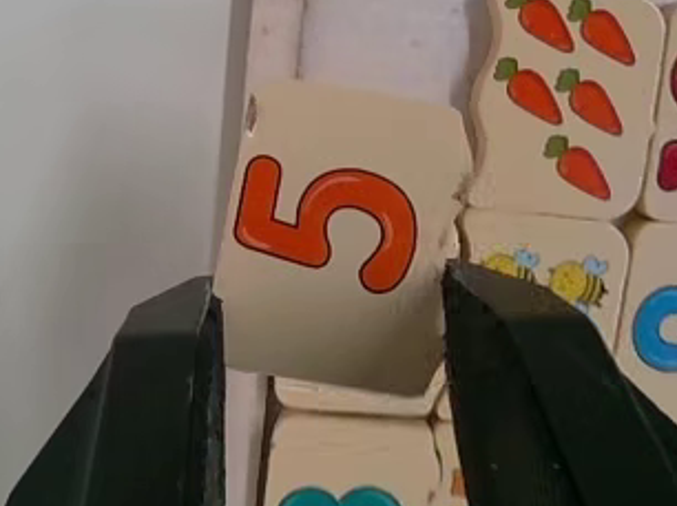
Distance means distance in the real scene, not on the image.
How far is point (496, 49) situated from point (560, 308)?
0.06 metres

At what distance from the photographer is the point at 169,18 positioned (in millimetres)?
134

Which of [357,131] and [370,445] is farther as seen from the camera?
[370,445]

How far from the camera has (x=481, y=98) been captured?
0.14m

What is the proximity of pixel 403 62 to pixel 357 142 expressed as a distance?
0.04 m

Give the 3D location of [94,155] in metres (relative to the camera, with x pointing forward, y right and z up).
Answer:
(0.137, -0.039, 0.016)

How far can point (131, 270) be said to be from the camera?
0.14 metres

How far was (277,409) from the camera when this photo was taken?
0.478 feet

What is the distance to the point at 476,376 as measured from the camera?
0.09 metres

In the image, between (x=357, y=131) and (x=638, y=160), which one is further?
(x=638, y=160)

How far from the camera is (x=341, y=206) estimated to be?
0.327ft

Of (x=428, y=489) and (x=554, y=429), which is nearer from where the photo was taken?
(x=554, y=429)

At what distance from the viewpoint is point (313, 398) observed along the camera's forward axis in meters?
0.14

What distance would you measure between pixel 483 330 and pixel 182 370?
1.21 inches

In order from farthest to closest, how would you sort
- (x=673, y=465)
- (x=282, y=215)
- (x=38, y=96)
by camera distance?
(x=38, y=96), (x=282, y=215), (x=673, y=465)

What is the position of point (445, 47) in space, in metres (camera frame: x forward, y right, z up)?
(0.138, 0.017, 0.033)

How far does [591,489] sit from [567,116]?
85 millimetres

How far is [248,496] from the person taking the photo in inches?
5.79

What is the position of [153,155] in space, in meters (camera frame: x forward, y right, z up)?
(0.138, -0.030, 0.016)

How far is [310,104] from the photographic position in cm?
10.1

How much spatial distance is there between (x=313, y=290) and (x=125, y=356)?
0.03m

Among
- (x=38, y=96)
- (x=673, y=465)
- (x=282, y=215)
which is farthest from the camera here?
(x=38, y=96)

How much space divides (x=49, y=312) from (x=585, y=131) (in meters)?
0.09
